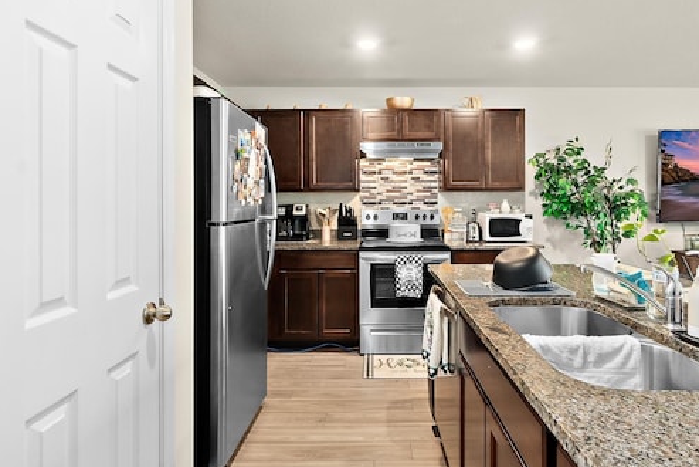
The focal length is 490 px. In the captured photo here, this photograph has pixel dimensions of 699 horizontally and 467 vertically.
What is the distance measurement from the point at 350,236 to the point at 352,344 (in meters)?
0.99

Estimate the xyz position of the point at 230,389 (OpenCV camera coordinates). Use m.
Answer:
(-0.57, 0.75, 2.48)

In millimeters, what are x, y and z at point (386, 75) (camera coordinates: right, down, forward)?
(352, -1490, 4587)

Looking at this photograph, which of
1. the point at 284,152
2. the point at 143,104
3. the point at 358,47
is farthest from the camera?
the point at 284,152

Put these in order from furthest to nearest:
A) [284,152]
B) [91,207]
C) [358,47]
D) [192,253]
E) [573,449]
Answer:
[284,152]
[358,47]
[192,253]
[91,207]
[573,449]

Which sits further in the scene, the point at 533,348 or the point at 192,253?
the point at 192,253

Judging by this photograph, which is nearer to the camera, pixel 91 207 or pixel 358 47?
pixel 91 207

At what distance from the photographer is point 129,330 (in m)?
1.50

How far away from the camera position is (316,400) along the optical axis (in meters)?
3.30

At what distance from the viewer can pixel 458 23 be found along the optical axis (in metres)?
3.23

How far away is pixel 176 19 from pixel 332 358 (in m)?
3.04

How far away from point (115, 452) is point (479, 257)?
11.2ft

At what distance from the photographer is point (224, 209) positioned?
233 centimetres

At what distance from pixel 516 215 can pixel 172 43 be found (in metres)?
3.64

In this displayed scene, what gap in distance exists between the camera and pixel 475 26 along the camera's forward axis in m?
3.27

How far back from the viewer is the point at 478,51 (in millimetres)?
3800

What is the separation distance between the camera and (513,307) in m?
1.93

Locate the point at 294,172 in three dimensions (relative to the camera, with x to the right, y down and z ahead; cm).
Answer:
(-51, -58, 466)

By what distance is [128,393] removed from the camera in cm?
150

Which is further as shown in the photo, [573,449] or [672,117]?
[672,117]

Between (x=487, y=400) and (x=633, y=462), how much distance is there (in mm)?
828

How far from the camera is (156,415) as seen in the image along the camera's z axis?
168 cm

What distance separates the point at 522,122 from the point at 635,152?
141 centimetres
